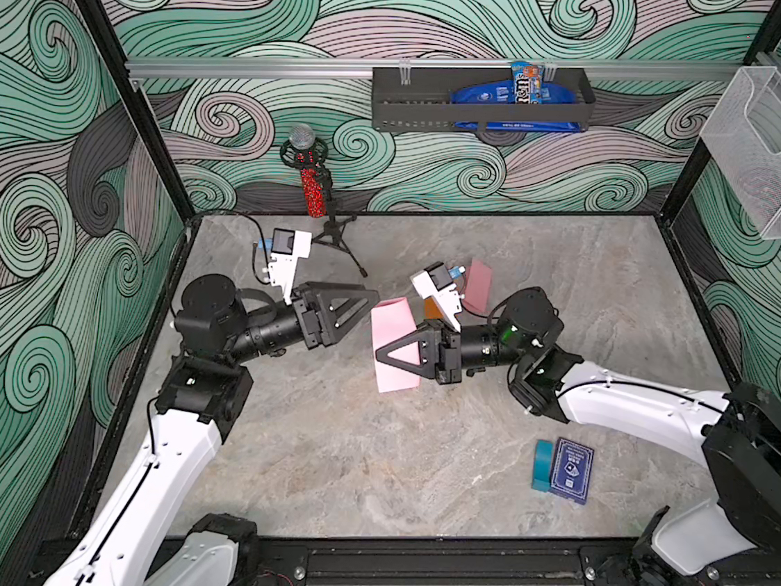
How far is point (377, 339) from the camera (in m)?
0.648
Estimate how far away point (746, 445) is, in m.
0.440
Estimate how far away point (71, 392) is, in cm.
84.4
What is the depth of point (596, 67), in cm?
96.9
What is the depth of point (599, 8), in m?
0.907
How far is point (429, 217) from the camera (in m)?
1.241
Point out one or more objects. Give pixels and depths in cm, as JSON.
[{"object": "blue snack packet", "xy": [527, 87], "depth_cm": 91.7}, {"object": "blue card box", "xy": [574, 461], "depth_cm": 83.9}, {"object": "large clear plastic bin", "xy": [765, 145], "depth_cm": 80.1}]
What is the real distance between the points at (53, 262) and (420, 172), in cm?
73.9
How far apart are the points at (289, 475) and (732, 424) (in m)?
0.657
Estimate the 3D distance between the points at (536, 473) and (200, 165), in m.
0.959
